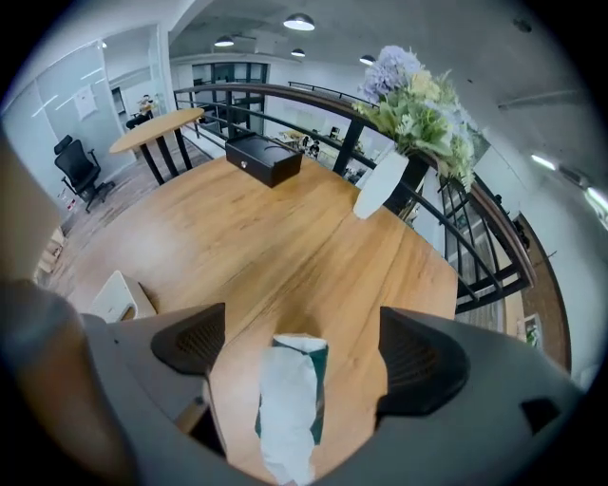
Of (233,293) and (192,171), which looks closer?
(233,293)

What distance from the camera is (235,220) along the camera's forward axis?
1.130ft

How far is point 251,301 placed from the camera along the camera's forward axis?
25.4cm

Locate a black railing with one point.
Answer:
(476, 256)

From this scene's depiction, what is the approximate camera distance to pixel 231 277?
0.271 meters

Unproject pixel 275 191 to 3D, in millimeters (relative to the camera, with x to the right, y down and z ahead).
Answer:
(-79, -145, 423)

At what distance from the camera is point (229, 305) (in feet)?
0.796

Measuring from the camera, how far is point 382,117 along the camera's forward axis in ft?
0.630

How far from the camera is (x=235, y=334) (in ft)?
0.712

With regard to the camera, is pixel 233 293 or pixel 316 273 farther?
pixel 316 273

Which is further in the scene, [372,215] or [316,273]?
[372,215]

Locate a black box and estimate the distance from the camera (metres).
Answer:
(264, 156), 0.399 metres

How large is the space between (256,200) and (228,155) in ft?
0.811

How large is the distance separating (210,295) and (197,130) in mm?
3084

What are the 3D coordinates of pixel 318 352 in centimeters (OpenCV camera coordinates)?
(2.3, 14.7, 15.6)

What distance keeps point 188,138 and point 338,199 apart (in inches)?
127.05

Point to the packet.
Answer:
(290, 407)

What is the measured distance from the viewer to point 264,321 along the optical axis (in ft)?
0.787

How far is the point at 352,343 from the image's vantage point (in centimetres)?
23.8

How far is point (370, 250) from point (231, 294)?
1.160 feet
